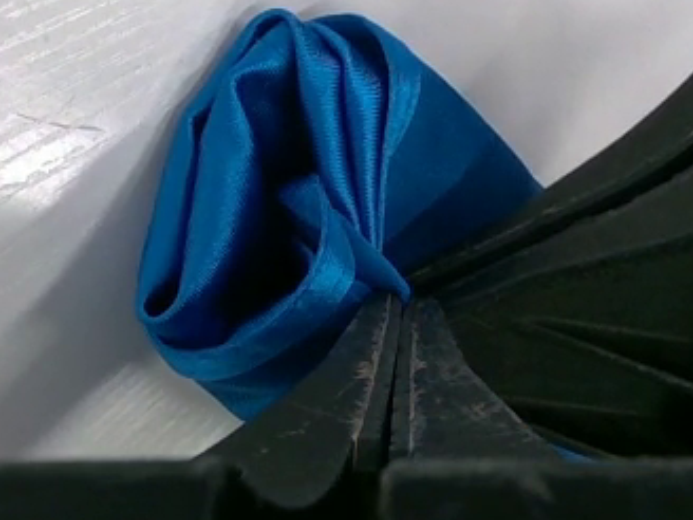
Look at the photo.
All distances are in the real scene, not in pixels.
distance from the point at column 24, row 144 to the point at column 632, row 341	0.11 m
the point at column 632, row 341 camera depth	0.16 m
measured depth of the point at column 24, row 144	0.14 m
distance camera to the point at column 248, row 208	0.15 m
3D distance between the point at column 248, row 208 and the point at column 467, row 119	0.06 m
the point at column 520, row 428 / the point at column 320, row 337 distance	0.06 m
the point at column 520, row 428 depth value	0.09 m
